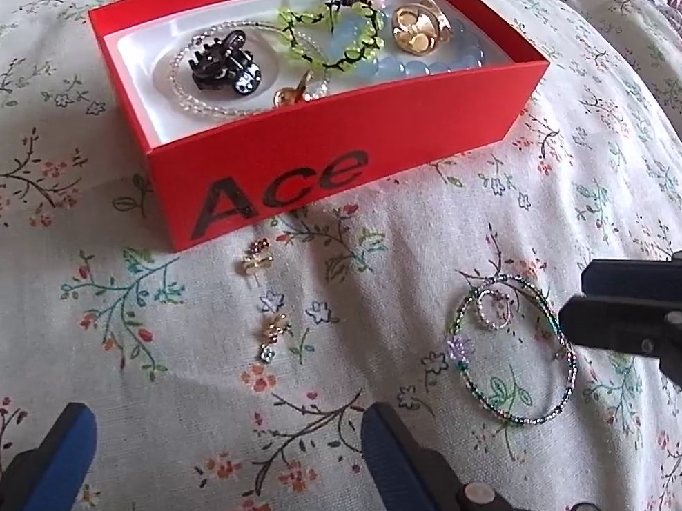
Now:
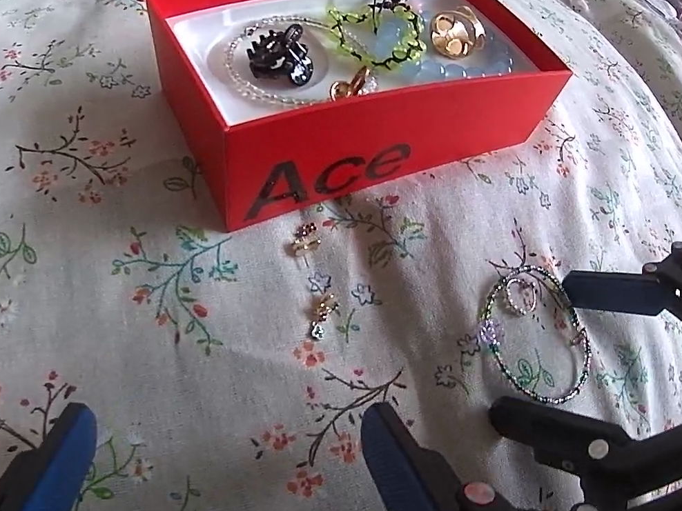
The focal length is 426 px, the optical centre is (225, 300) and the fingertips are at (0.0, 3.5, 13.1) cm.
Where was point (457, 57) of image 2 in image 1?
[422, 53]
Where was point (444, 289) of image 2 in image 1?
[406, 304]
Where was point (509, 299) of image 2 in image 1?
[481, 313]
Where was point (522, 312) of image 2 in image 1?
[494, 327]
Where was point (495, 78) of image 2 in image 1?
[460, 73]
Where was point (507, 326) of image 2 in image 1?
[478, 342]
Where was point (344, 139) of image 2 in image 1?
[292, 149]
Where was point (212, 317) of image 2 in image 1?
[157, 342]
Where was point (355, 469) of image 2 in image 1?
[305, 498]
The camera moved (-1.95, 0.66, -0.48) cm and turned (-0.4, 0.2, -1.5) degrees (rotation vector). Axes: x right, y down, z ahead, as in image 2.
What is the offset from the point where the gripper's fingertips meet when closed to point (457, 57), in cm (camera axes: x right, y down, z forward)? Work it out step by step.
In image 1: (422, 53)
Lens distortion: too large to triangulate
Depth: about 14.8 cm
Right of the camera: about 10.5 cm
Down from the camera: about -11.0 cm
Offset = (right, down, depth) - fingertips = (10.5, -11.0, 14.8) - (0.0, 3.5, 13.1) = (10.5, -14.5, 1.7) cm
Would closing now pinch that exact spot? no
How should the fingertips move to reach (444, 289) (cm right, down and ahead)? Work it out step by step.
In image 1: (406, 304)
Lens distortion: too large to triangulate
Depth: about 14.8 cm
Right of the camera: about 8.4 cm
Down from the camera: about -0.4 cm
Offset = (right, down, depth) - fingertips = (8.4, -0.4, 14.8) - (0.0, 3.5, 13.1) = (8.4, -3.9, 1.7) cm
Would closing now pinch that exact spot? no
